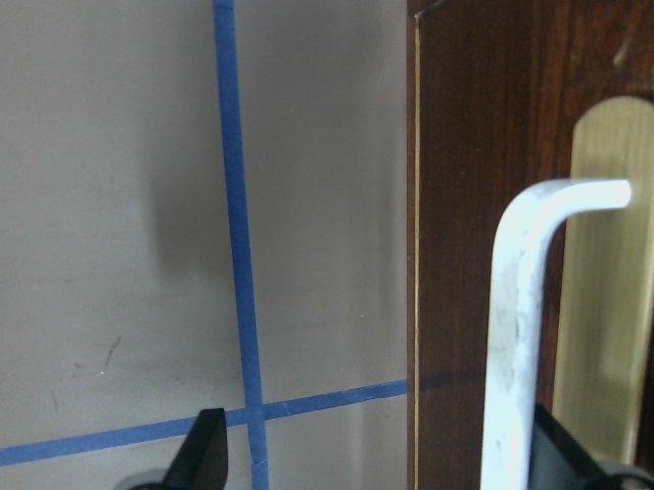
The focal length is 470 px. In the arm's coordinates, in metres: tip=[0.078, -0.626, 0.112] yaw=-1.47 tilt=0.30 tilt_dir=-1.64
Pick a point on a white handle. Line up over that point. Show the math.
White handle: at (534, 214)
Where the gripper would land: (292, 316)
Offset right in the picture ≈ 0.035 m
Offset up in the picture ≈ 0.070 m
Picture right, in the arm's axes = (cos(yaw), sin(yaw)) = (cos(-1.47), sin(-1.47)) = (0.101, -0.995)
Picture up, in the arm's axes = (-sin(yaw), cos(yaw)) = (0.995, 0.101)
Move = offset right × picture right + offset up × picture up = 0.035 × (0.101, -0.995) + 0.070 × (0.995, 0.101) = (0.073, -0.028) m
Goal = tip + move = (0.078, -0.626) + (0.073, -0.028) = (0.151, -0.654) m
Distance to move = √(0.073² + (-0.028)²) = 0.078 m
Lined up already (within 0.02 m)? 0.078 ≥ 0.02, so no
